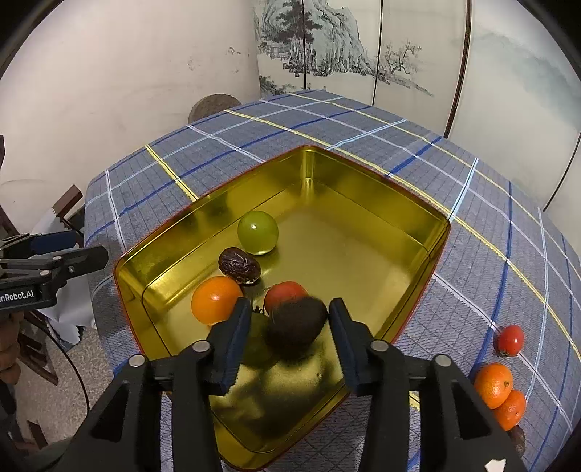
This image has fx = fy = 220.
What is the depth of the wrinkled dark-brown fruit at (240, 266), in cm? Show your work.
True span ~ 3.4 cm
Endpoints: (220, 253), (258, 278)
Apparent span = sqrt((258 - 220)**2 + (278 - 253)**2) = 45 px
Depth = focal length * true span / apparent span = 220 * 3.4 / 45 = 16.6 cm
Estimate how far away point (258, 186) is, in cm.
21.9
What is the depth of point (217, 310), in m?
0.14
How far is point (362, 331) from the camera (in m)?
0.09
